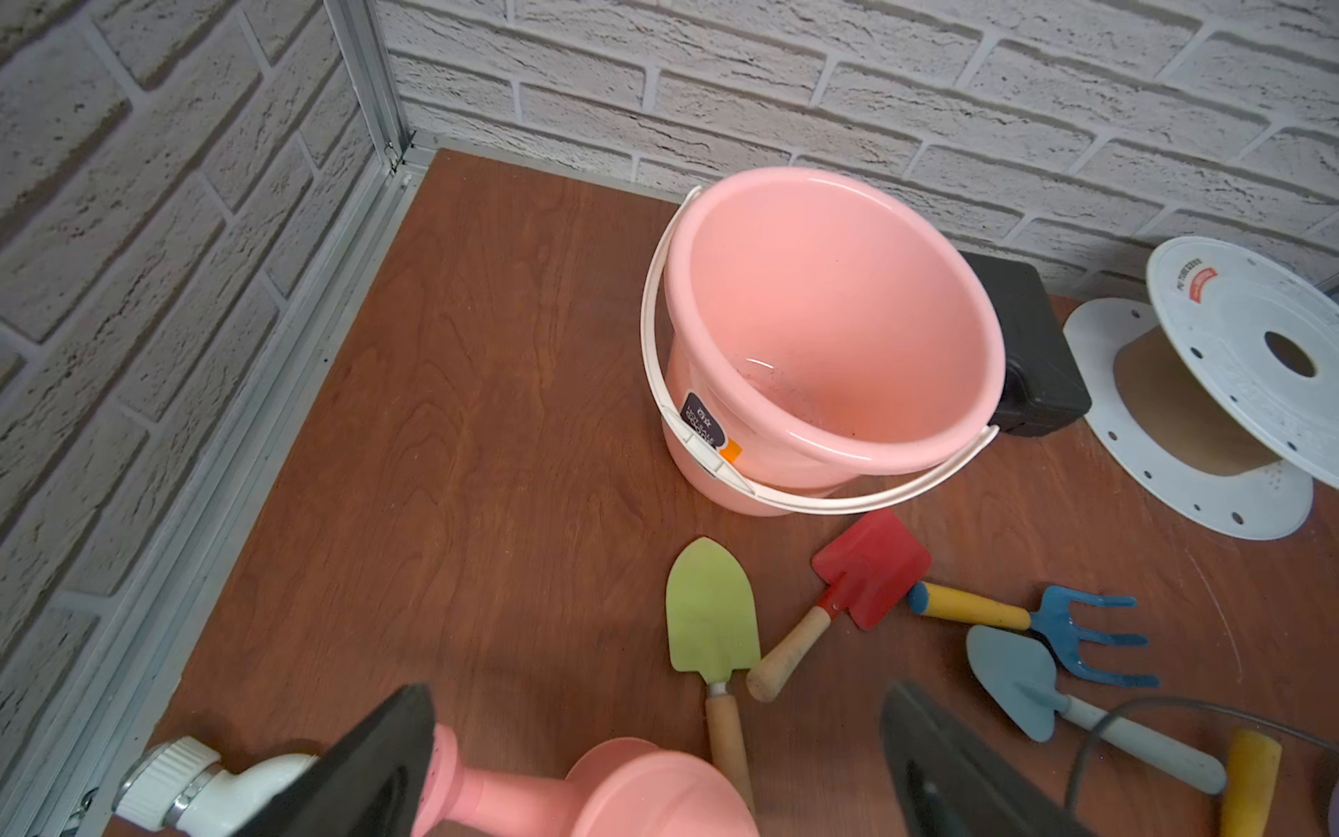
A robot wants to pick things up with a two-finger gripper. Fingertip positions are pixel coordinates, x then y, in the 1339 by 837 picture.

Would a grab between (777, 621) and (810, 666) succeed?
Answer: Yes

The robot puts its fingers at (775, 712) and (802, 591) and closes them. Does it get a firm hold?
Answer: No

